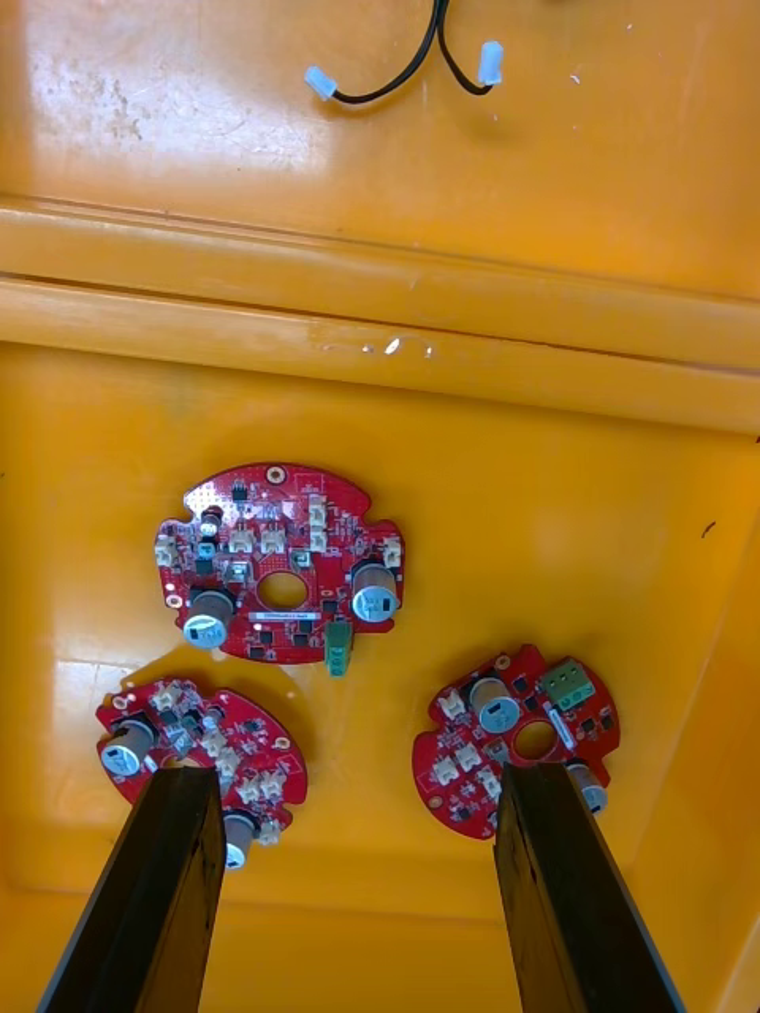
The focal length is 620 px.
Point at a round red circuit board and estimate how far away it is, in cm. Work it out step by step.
Position in the image: (257, 768)
Opposite edges: (101, 722), (306, 785)
Size in the image = sqrt((306 - 101)**2 + (785 - 722)**2) = 214 px
Physical size ~ 9.0 cm
Depth = focal length * physical size / size in the image = 620 * 9.0 / 214 = 26.1 cm
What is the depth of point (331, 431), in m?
0.224
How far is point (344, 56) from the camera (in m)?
0.188
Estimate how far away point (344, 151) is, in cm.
19.6
